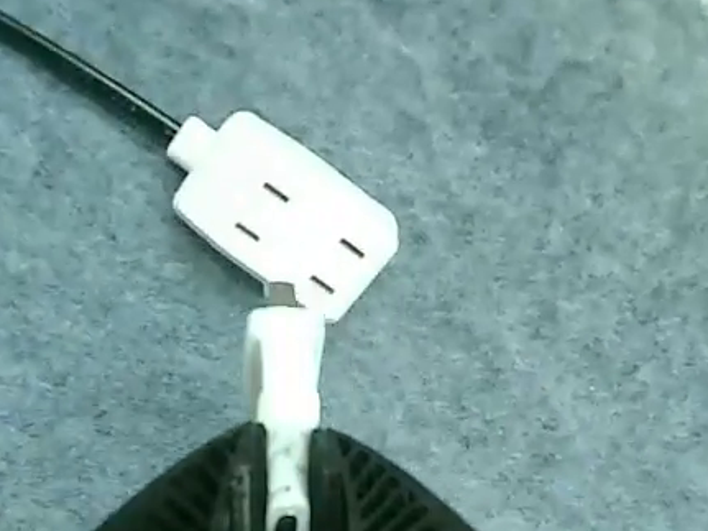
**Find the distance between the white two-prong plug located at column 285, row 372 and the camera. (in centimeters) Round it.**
About 13 centimeters.

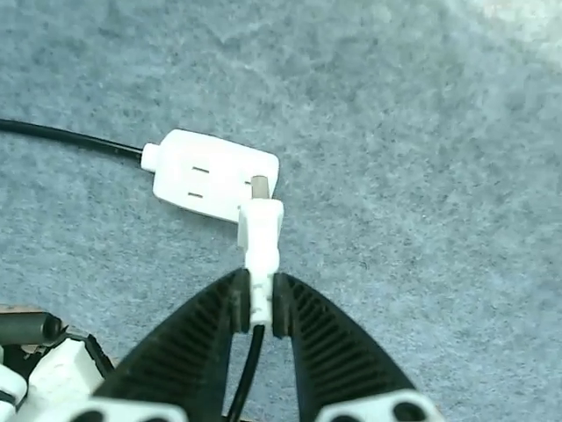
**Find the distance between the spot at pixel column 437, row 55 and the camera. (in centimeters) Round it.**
About 15 centimeters.

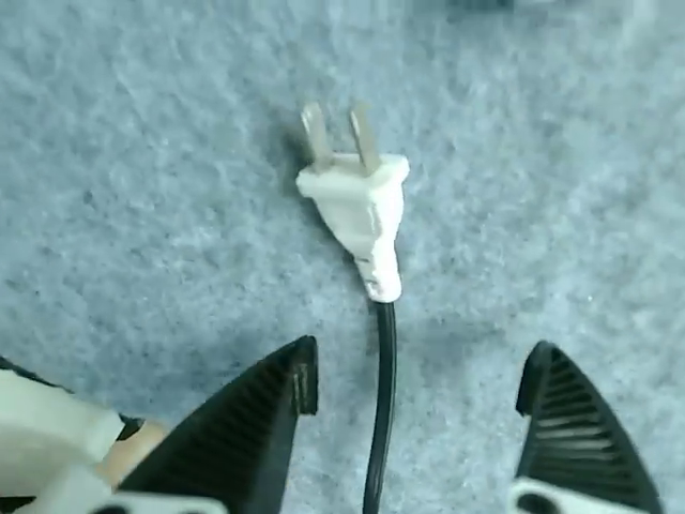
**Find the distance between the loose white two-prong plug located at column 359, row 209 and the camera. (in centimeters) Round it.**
About 11 centimeters.

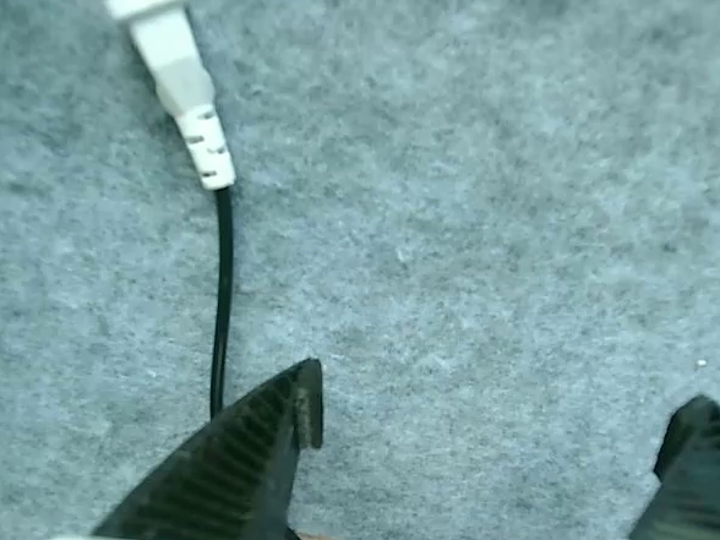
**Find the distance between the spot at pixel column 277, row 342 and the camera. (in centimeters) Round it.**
About 13 centimeters.

